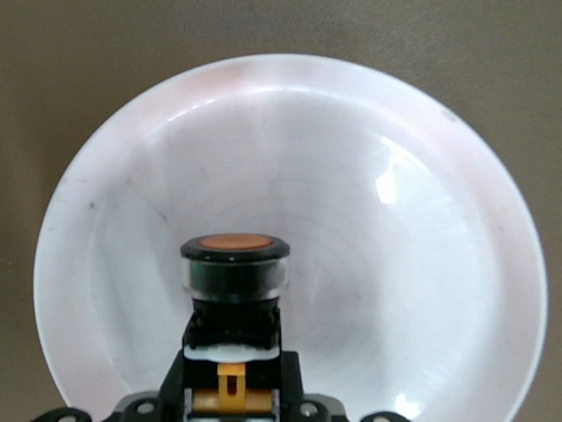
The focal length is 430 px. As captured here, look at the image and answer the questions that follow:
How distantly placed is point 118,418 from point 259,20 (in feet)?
0.443

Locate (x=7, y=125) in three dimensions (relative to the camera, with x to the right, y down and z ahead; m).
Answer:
(-0.107, -0.033, 0.165)

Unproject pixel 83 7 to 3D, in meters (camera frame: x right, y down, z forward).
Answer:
(-0.071, -0.073, 0.154)

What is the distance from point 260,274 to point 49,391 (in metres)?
0.132

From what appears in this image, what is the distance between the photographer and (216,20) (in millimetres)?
153

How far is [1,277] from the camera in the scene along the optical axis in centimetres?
17.8

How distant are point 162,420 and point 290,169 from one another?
0.091m

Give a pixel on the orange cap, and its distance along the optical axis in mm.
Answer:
(234, 246), 135 mm

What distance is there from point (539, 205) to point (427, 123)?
0.058 m

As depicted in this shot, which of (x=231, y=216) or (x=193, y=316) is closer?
(x=193, y=316)

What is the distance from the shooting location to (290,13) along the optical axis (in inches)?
5.97

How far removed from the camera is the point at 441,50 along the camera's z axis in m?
0.152

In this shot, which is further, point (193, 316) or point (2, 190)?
point (2, 190)

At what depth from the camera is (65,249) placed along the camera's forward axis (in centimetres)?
16.1

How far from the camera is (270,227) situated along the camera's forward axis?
164mm

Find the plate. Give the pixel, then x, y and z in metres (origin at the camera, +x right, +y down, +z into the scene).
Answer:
[410, 286], at (0.049, 0.029, 0.165)

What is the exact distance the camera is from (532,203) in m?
0.161

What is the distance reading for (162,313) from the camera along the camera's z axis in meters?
0.174
